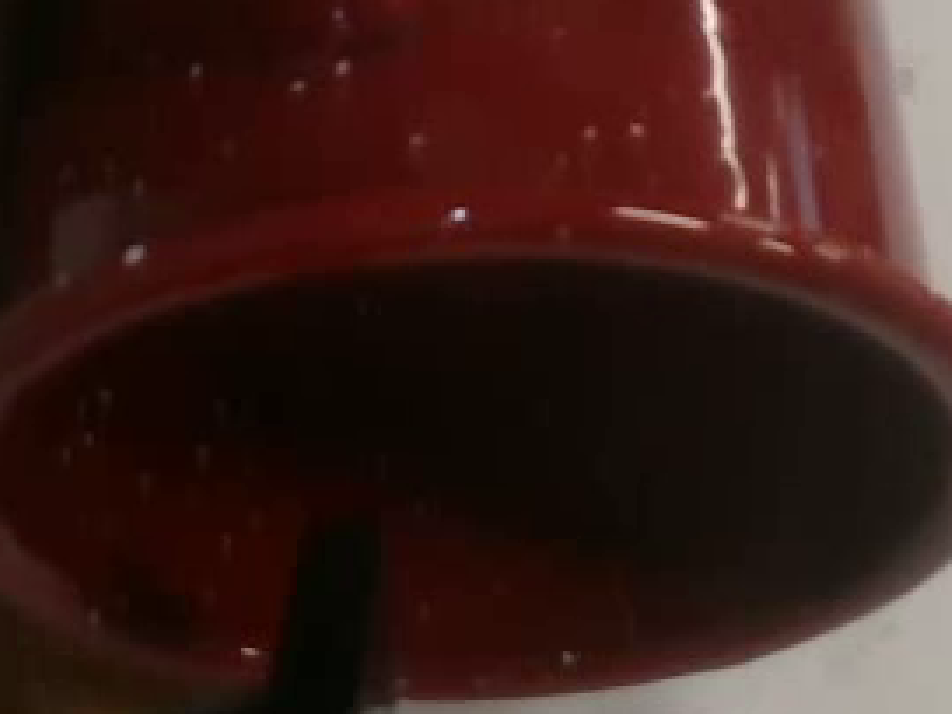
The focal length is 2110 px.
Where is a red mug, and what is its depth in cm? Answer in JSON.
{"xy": [470, 204], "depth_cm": 15.8}
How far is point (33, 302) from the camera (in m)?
0.169
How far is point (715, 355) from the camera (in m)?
0.236
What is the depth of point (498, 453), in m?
0.248
